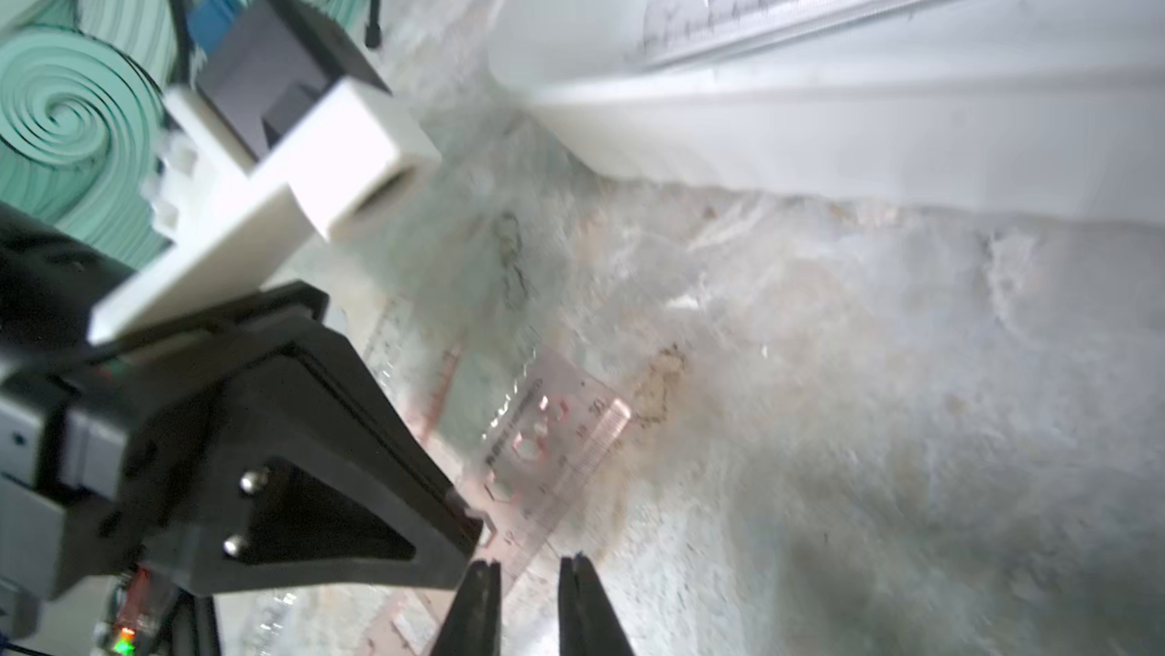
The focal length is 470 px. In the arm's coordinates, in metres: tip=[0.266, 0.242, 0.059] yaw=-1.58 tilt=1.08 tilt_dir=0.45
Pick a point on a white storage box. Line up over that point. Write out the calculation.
White storage box: at (994, 99)
Spot straight below the gripper: (650, 576)
Gap right in the picture ≈ 0.094 m
Gap up in the picture ≈ 0.072 m
Picture right, in the arm's axes = (cos(yaw), sin(yaw)) = (cos(-1.58), sin(-1.58)) = (-0.009, -1.000)
Picture up, in the arm's axes = (-sin(yaw), cos(yaw)) = (1.000, -0.009)
Move = gap right · picture right + gap up · picture up = 0.094 · (-0.009, -1.000) + 0.072 · (1.000, -0.009) = (0.071, -0.095) m
Goal = tip + move = (0.266, 0.242) + (0.071, -0.095) = (0.337, 0.147) m
Length of the move = √(0.071² + (-0.095)²) = 0.119 m
Lined up to begin with (within 0.02 m)? 0.119 ≥ 0.02, so no
